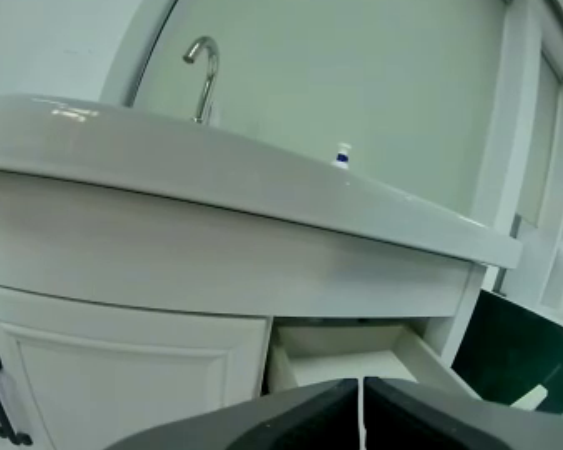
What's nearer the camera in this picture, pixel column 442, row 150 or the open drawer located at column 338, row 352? open drawer located at column 338, row 352
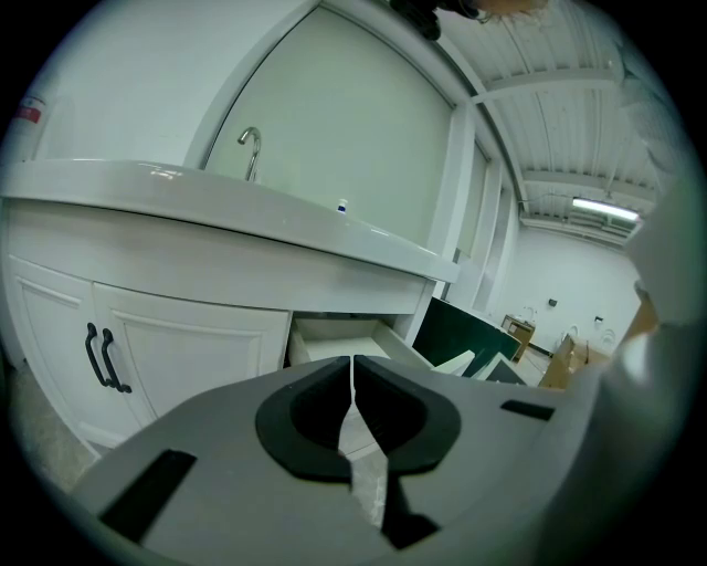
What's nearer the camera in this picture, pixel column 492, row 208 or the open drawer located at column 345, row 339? open drawer located at column 345, row 339
